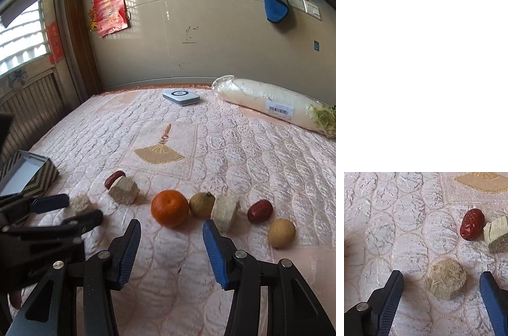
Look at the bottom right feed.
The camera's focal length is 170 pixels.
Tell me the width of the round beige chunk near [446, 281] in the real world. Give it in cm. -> Around 2.7 centimetres, I'd say.
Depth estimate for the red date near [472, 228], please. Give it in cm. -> The camera is 13.3 centimetres from the red date near [472, 228].
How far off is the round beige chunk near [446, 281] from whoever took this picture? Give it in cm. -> Its depth is about 10.9 centimetres.
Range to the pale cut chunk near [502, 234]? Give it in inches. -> The camera is 4.6 inches from the pale cut chunk near [502, 234].
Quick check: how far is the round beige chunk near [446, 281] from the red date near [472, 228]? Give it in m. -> I'd say 0.048 metres.
